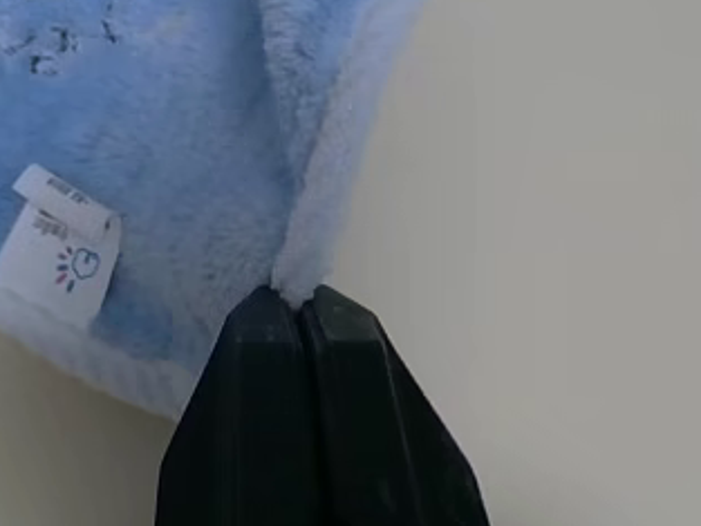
what is distance of the printed white tag at column 61, row 249 to the camera
Maybe 14.5 cm.
Camera distance of the surface at column 52, row 160?
Close to 14.7 cm.
how far between the surface at column 52, row 160 and the printed white tag at column 61, row 249
About 1.6 cm, straight-line.
